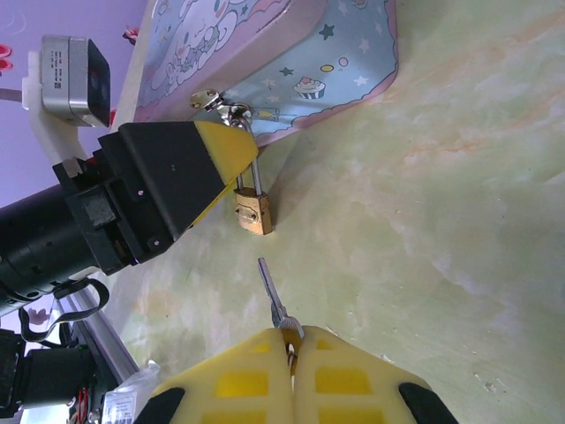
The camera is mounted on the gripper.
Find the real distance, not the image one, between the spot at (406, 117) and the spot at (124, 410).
Approx. 301 mm.

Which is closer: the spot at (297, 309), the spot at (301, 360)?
The spot at (301, 360).

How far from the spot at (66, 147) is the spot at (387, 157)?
Approx. 161 mm.

